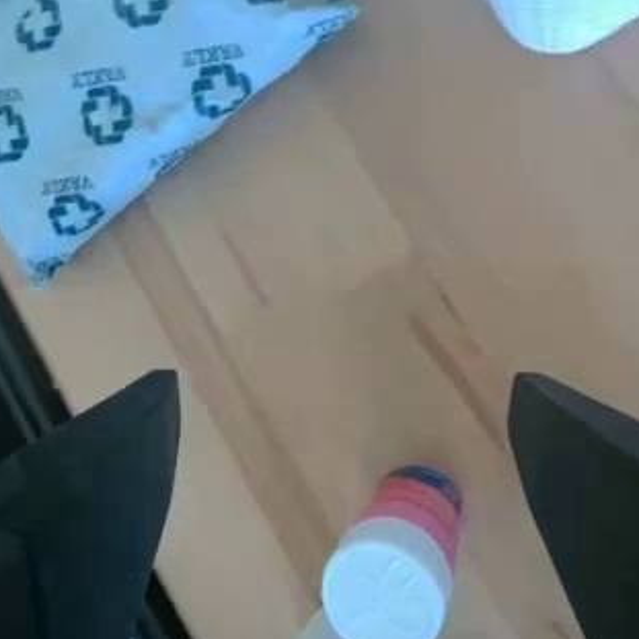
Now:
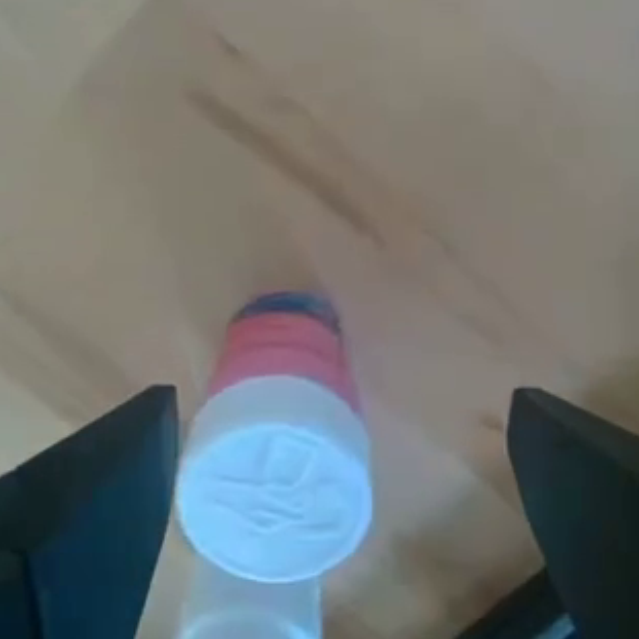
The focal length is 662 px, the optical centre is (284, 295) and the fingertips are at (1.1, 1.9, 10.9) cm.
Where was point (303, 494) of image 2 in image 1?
[401, 601]
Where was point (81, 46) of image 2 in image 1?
[354, 270]
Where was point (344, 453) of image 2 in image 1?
[434, 584]
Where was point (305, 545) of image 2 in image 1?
[393, 635]
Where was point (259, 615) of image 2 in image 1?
out of view
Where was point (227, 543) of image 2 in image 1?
[344, 615]
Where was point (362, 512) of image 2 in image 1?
[434, 627]
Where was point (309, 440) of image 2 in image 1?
[414, 568]
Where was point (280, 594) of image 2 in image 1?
out of view
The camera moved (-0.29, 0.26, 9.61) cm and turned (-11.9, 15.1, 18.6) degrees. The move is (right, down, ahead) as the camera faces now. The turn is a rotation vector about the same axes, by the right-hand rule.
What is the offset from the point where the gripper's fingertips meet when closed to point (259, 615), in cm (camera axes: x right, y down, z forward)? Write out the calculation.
Same point in image 1: out of view, so can't triangulate
Depth ≈ 16.7 cm
Right of the camera = (x - centre x) * depth / focal length = (259 - 284) * 16.7 / 662 = -0.6 cm
Down from the camera = (y - centre y) * depth / focal length = (615 - 295) * 16.7 / 662 = 8.1 cm
Offset = (right, down, depth) - fingertips = (-0.6, 8.1, 16.7) - (1.1, 1.9, 10.9) = (-1.7, 6.2, 5.8) cm
Between the fingers? no
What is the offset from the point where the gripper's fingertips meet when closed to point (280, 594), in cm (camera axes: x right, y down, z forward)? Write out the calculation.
Same point in image 1: out of view, so can't triangulate
Depth ≈ 17.4 cm
Right of the camera = (x - centre x) * depth / focal length = (280 - 284) * 17.4 / 662 = -0.1 cm
Down from the camera = (y - centre y) * depth / focal length = (594 - 295) * 17.4 / 662 = 7.9 cm
Offset = (right, down, depth) - fingertips = (-0.1, 7.9, 17.4) - (1.1, 1.9, 10.9) = (-1.2, 6.0, 6.5) cm
Between the fingers? no
